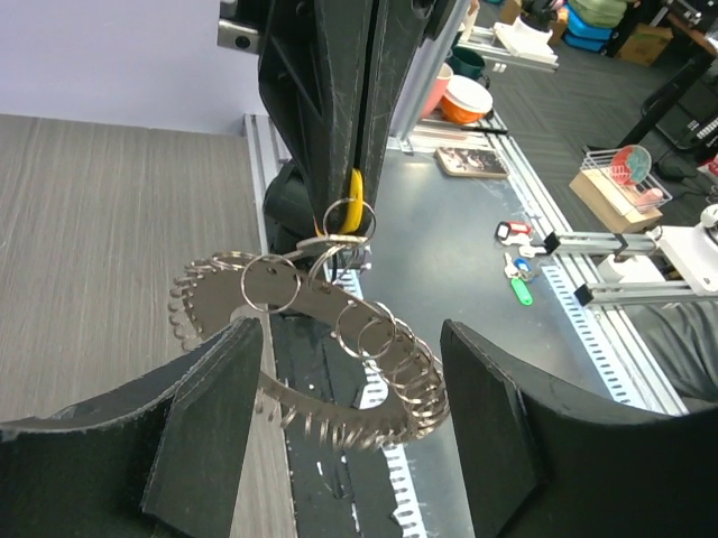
Camera-to-pixel <239, 56> range, in centimeters? Answer: The distance between the lens and pixel <239, 56> is 67.7 cm.
Camera-to-pixel <653, 164> range, in centimeters? Answer: The distance between the lens and pixel <653, 164> is 310.3 cm.
Camera-to-pixel <414, 172> range, in centimeters? Answer: The distance between the lens and pixel <414, 172> is 80.2 cm.
Camera-to-pixel <619, 187> range, in centimeters? Answer: The distance between the lens and pixel <619, 187> is 238.3 cm.
